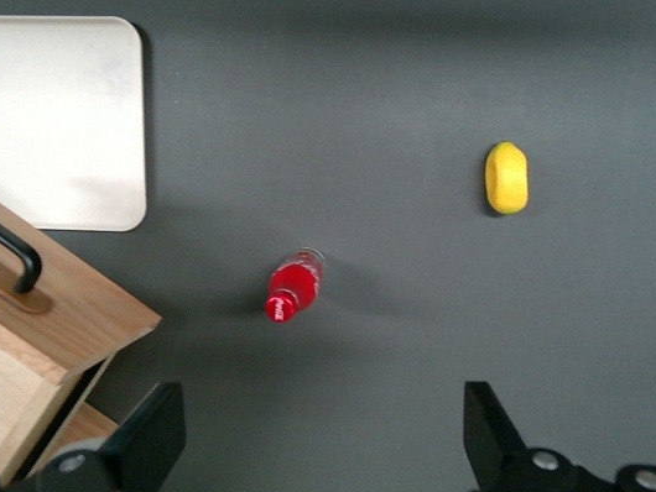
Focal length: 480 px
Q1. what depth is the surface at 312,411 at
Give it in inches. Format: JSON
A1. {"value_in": 26.0}

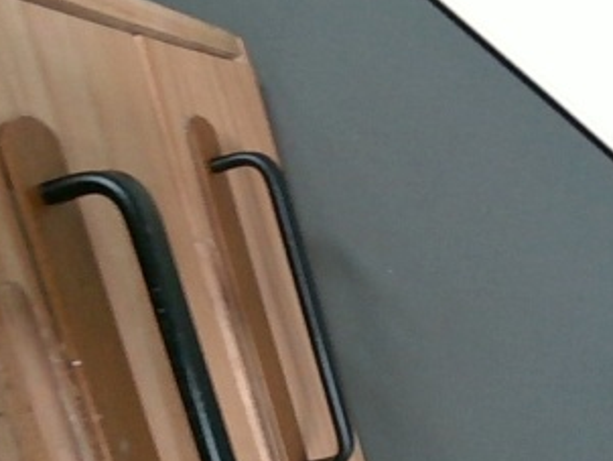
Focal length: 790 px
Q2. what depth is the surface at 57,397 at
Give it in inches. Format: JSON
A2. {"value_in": 9.1}

